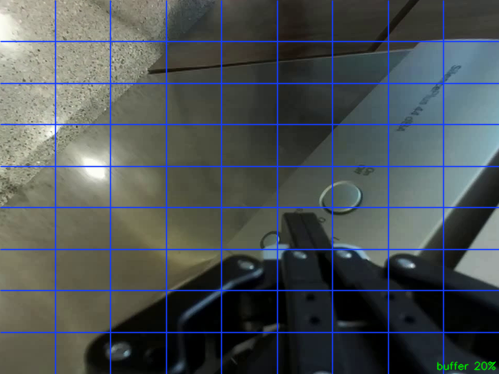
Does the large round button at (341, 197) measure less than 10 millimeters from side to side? No
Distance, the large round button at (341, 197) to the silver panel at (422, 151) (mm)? 49 millimeters
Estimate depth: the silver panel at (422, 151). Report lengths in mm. 203 millimeters
